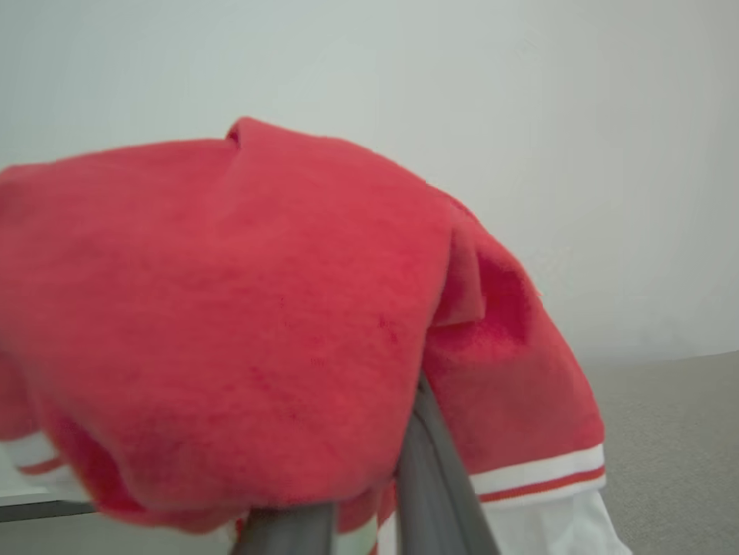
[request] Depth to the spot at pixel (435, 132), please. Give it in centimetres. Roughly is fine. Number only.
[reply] 63
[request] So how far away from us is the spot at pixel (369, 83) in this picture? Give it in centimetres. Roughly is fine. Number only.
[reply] 59
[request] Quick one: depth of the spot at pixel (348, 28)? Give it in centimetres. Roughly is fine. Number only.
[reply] 57
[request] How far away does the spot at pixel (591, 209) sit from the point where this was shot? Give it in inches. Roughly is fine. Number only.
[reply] 29
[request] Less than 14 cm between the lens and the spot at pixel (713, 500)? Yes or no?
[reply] No.
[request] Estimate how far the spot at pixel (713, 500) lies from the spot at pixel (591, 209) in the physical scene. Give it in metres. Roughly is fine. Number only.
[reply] 0.55
